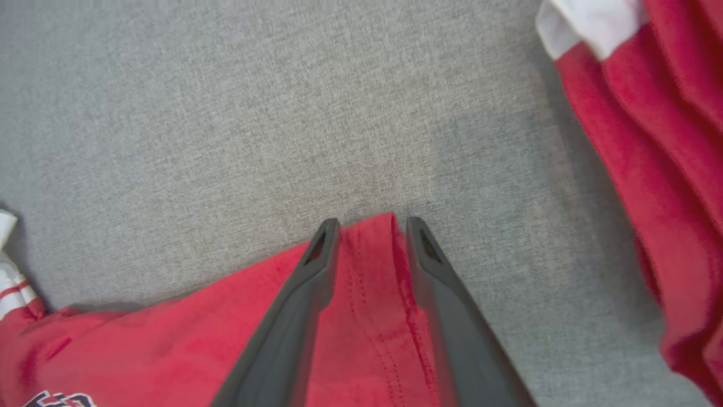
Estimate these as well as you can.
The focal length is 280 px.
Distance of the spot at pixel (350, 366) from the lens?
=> 129mm.
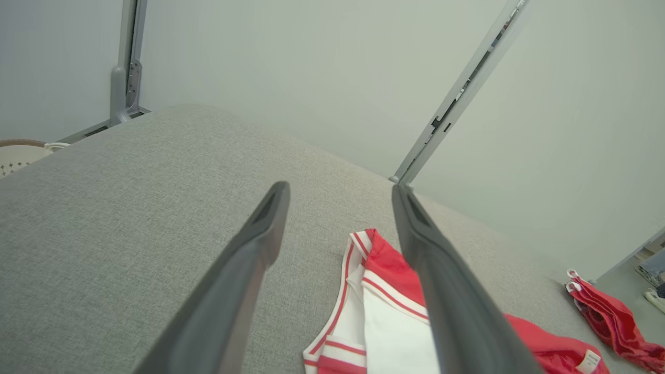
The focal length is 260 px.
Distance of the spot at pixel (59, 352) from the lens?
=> 164mm.
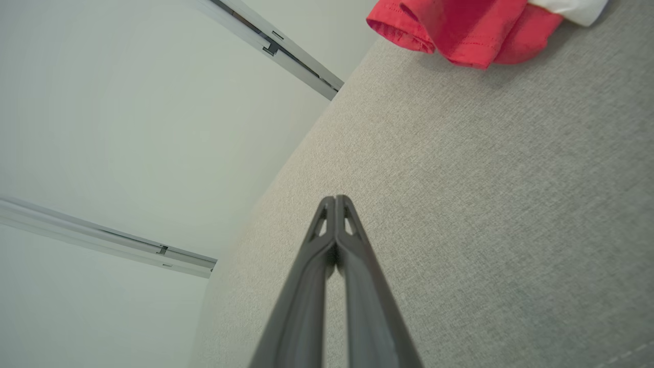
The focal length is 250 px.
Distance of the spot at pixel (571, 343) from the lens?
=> 117mm.
